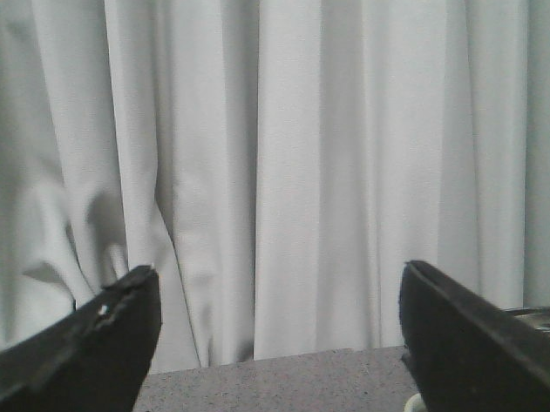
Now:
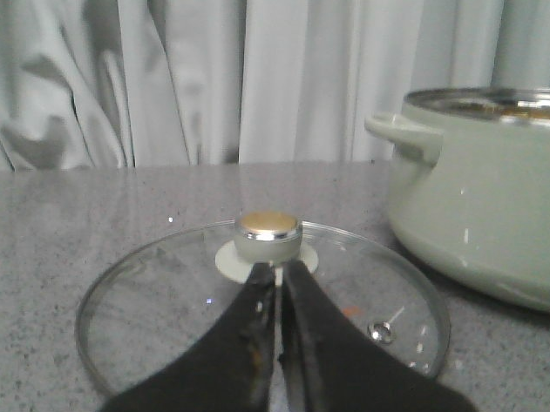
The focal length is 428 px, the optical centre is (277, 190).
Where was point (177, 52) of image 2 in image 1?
[185, 243]
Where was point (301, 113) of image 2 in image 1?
[320, 297]
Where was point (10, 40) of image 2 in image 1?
[12, 245]
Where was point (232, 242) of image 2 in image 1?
out of view
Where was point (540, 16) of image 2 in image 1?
out of view
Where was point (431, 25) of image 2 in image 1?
[453, 200]
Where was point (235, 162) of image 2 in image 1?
[250, 353]
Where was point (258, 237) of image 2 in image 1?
out of view
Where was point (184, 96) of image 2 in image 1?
[193, 287]
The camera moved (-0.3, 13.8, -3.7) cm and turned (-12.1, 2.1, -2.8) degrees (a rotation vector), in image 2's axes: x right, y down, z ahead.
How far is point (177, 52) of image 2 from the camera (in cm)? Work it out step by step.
Match in image 1: (185, 243)
Lens distortion: small
With the camera's turn undone = (185, 243) rotated by (12.1, -2.1, 2.8) degrees = (168, 147)
Parallax in y = 147 − 52 = 95 px
Pixels from centre = 147 − 190 = -43 px
Depth = (focal length × move down − pixels from centre × move ahead) / parallax = (428 × 13.8 − (-43) × (-3.7)) / 95 = (5906.4 − 159.1) / 95 = 5747.3 / 95 = 60.5 cm
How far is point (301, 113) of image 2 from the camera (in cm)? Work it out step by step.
Match in image 1: (320, 297)
Lens distortion: small
With the camera's turn undone = (320, 297) rotated by (12.1, -2.1, 2.8) degrees = (300, 206)
Parallax in y = 206 − 113 = 93 px
Pixels from centre = 206 − 190 = 16 px
Depth = (focal length × move down − pixels from centre × move ahead) / parallax = (428 × 13.8 − 16 × (-3.7)) / 93 = (5906.4 − (-59.2)) / 93 = 5965.6 / 93 = 64.1 cm
